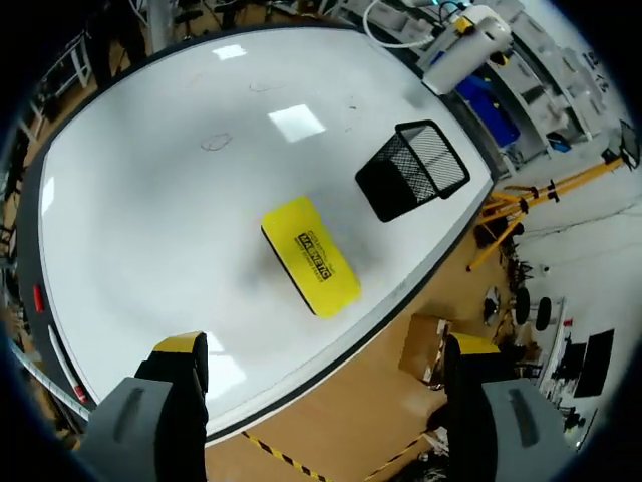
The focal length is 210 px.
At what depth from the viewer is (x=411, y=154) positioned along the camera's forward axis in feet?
0.531

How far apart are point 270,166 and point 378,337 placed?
42.99 inches

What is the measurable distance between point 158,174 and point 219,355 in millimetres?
206

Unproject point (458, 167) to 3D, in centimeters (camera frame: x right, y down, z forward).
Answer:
(14.4, -8.5, 18.6)

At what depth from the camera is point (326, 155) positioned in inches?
9.63

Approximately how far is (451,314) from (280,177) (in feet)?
5.041

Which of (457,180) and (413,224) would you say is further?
(413,224)

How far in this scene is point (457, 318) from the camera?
3.919 feet

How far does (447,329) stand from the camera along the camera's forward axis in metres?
1.078

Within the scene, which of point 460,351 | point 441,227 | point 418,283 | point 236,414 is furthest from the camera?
point 441,227

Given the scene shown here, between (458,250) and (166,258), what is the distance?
67.55 inches

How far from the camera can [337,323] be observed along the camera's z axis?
209 mm

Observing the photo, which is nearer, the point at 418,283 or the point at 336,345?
the point at 336,345

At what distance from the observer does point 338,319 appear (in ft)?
0.690

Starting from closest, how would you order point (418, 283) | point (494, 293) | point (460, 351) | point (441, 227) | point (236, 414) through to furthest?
point (460, 351), point (236, 414), point (418, 283), point (441, 227), point (494, 293)

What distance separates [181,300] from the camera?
0.164 meters

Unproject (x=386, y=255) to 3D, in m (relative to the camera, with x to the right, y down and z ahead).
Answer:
(0.071, 0.012, 0.243)

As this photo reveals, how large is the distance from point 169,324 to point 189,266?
6.4 cm

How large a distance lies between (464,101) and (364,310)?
5.852 feet

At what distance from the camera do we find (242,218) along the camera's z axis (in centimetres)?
19.8

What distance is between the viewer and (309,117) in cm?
25.0

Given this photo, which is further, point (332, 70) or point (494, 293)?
point (494, 293)

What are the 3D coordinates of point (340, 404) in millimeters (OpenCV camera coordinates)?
(78, 869, 923)
